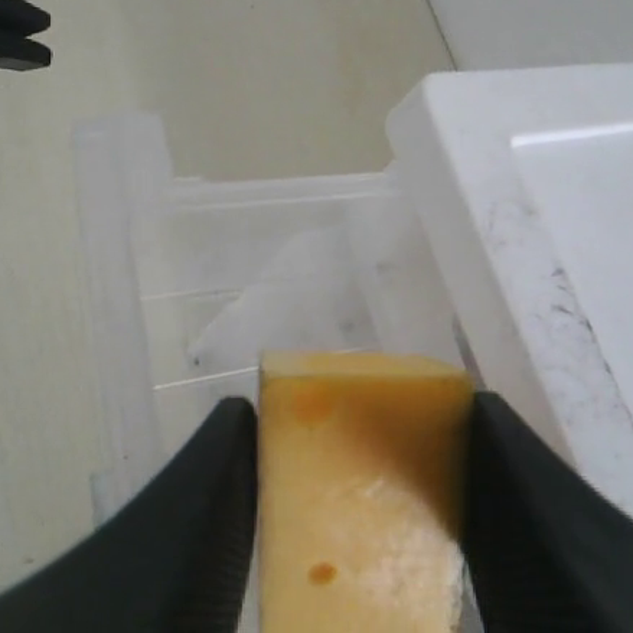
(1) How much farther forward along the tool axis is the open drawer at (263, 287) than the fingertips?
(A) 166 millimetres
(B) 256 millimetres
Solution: (B) 256 millimetres
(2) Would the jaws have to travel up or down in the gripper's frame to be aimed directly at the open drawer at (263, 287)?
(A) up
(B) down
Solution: (B) down
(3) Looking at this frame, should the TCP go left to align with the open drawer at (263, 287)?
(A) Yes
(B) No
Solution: (A) Yes
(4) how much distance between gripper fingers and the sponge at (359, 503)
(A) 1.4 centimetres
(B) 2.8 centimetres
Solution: (A) 1.4 centimetres
